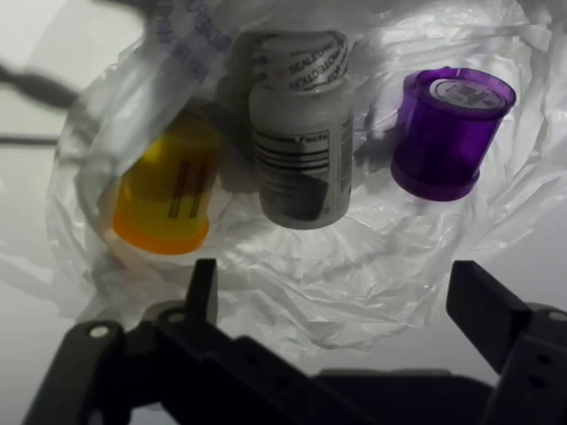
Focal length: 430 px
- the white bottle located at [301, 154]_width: 0.044 m
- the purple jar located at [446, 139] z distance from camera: 0.199 m
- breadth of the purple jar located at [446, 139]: 0.045 m
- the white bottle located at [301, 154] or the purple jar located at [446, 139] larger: the white bottle
